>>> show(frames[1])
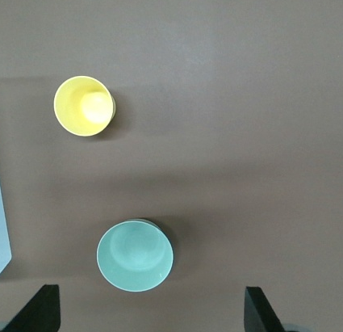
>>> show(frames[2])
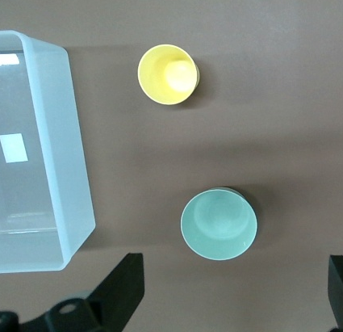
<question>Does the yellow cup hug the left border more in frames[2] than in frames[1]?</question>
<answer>No.</answer>
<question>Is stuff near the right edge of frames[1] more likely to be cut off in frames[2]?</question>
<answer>Yes.</answer>
